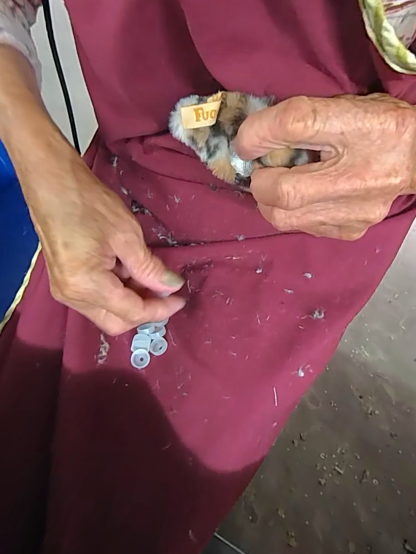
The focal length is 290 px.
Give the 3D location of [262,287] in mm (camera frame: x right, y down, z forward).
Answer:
(46, 9, 249)

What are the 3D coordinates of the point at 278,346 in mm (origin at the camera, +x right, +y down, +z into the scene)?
(55, 53, 225)

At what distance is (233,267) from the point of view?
0.860 ft

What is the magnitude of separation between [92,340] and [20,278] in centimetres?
95.1

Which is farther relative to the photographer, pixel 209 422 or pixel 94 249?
pixel 209 422

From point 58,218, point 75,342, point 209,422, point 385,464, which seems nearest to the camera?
point 58,218

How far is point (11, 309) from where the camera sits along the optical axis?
267 millimetres

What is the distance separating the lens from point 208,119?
0.486 feet

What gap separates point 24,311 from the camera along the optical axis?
248 millimetres

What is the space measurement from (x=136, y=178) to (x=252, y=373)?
7.66 inches

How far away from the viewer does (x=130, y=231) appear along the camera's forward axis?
188 mm

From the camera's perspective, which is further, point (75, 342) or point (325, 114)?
point (75, 342)

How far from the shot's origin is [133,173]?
264 mm

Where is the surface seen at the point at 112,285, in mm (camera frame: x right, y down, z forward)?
(-59, 5, 182)

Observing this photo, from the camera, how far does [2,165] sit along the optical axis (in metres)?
1.04

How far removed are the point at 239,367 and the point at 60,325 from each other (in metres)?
0.15

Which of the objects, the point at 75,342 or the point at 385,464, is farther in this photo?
the point at 385,464

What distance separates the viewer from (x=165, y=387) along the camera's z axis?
0.795ft

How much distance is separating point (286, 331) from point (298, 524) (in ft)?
2.40

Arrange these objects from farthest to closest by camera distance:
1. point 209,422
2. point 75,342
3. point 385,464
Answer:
point 385,464
point 75,342
point 209,422

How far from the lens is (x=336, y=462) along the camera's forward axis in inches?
29.72

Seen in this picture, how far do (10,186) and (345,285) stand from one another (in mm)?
1217

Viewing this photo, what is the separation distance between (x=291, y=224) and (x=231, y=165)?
0.172ft
